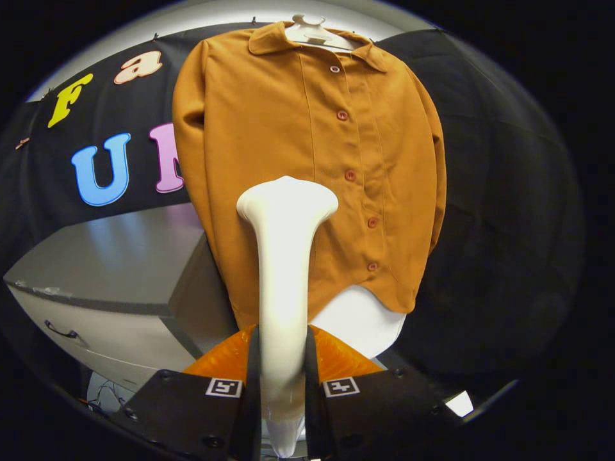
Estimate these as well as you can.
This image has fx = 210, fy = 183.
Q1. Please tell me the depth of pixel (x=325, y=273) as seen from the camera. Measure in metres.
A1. around 0.300 m

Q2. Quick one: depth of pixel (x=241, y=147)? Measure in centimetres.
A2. around 22.3 cm

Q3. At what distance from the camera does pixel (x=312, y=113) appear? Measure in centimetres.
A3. around 23.5 cm

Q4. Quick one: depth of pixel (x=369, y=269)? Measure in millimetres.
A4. around 323 mm

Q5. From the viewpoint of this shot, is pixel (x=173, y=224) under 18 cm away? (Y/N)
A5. N

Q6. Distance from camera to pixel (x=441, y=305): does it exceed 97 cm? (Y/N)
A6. N

